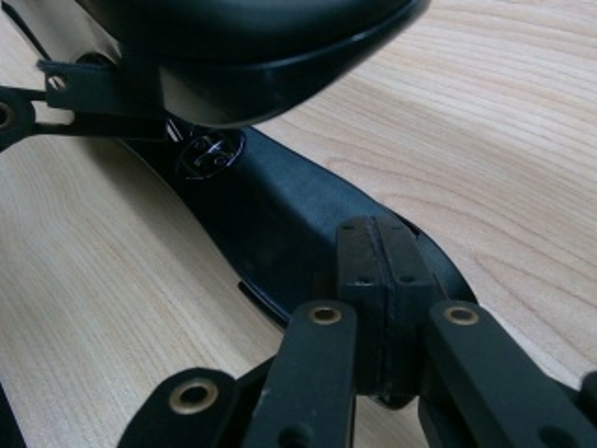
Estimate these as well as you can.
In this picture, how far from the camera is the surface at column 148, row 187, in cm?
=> The depth is 17.9 centimetres.
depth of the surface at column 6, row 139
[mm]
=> It's 78 millimetres away.
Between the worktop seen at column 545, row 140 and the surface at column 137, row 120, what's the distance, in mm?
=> Straight line: 135 millimetres.
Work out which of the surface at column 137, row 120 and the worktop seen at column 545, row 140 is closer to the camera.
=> That's the surface at column 137, row 120.
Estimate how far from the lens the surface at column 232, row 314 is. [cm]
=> Estimated at 13.5 centimetres.
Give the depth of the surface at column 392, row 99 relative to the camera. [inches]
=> That's 6.8 inches.
